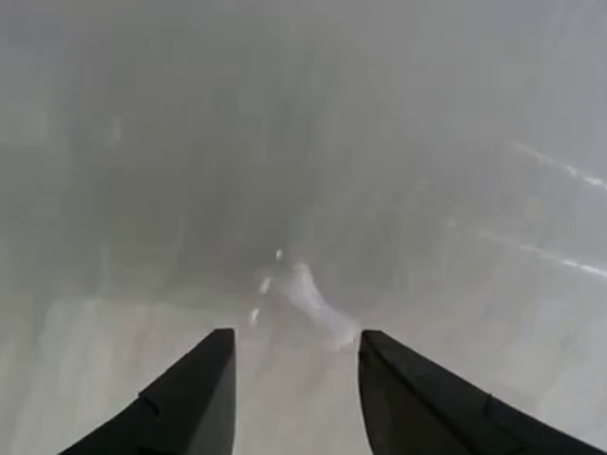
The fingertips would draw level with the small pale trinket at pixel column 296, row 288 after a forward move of 2.1 cm.
